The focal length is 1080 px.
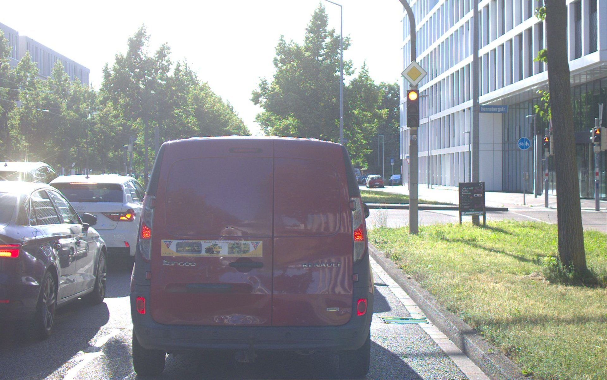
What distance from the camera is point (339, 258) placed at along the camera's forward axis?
7542 millimetres

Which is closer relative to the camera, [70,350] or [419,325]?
[70,350]

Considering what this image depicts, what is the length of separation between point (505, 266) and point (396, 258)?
2407 mm

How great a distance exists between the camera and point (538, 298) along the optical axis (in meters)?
12.0

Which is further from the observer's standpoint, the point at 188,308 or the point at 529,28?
the point at 529,28

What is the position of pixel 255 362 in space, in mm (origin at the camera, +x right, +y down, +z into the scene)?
(-317, 1204, 7447)

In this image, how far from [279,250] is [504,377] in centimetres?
195

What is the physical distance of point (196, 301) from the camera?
757cm

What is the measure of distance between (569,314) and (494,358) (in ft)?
8.06

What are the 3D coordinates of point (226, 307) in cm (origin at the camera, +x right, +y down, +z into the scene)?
(-52, 84, 748)

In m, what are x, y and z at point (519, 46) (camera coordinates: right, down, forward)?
(14.15, -8.99, 70.27)

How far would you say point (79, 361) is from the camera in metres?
8.73

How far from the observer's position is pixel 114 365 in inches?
339

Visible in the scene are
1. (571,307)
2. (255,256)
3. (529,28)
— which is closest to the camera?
(255,256)

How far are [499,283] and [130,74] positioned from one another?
55.7 meters

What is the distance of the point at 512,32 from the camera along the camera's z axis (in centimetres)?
7294

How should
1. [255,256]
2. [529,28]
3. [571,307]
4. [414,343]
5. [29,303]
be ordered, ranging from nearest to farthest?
[255,256], [29,303], [414,343], [571,307], [529,28]

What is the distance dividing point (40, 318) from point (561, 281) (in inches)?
269

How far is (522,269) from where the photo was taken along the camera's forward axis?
15.5m

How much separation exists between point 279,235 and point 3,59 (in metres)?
74.5

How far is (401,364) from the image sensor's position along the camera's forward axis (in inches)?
352

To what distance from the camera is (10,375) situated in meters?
8.09

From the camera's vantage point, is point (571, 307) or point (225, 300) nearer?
point (225, 300)
